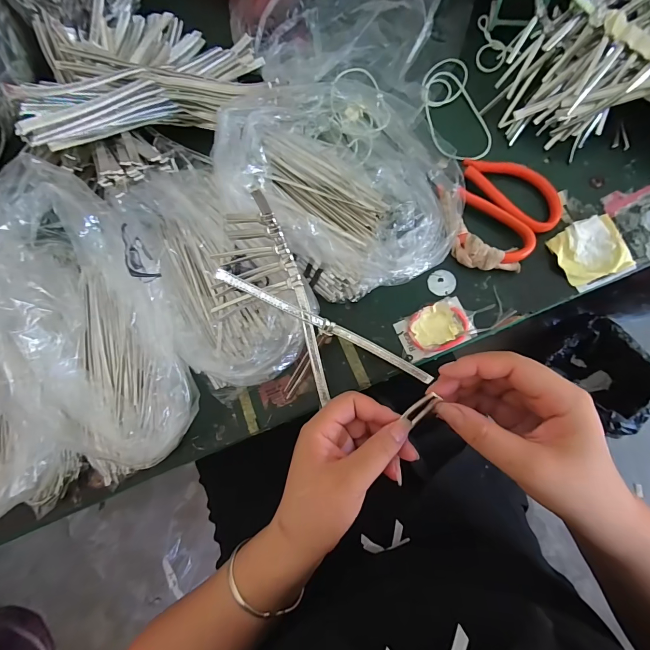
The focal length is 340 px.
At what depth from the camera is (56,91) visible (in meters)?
0.300

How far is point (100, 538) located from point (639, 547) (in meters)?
1.180

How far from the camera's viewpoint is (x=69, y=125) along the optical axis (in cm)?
30.5

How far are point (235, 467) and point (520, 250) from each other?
45.6 centimetres

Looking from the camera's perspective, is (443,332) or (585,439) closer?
(585,439)

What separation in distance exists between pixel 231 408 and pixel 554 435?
0.253 m

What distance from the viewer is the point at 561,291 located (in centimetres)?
29.9

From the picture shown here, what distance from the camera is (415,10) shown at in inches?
12.34

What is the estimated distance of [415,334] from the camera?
0.308 metres

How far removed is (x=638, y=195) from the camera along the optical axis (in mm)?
301

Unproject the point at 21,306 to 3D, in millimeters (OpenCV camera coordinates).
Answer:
(-237, -14, 267)

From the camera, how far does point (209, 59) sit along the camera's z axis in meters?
0.351

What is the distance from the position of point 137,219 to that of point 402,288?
260 mm

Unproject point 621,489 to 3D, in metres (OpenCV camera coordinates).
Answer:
(0.182, 0.101, 0.210)

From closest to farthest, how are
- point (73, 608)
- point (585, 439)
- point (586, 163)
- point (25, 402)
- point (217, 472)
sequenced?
point (585, 439)
point (25, 402)
point (586, 163)
point (217, 472)
point (73, 608)

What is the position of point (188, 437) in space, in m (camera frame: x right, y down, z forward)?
(-0.129, 0.106, 0.323)

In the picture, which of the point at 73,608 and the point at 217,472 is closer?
the point at 217,472

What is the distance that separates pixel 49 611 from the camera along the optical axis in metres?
1.010

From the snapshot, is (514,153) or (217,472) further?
(217,472)

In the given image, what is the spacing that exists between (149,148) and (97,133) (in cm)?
4.4

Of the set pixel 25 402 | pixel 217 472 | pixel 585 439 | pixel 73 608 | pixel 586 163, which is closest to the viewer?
pixel 585 439

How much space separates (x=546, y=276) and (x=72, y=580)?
138.8 cm

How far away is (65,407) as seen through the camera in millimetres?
292
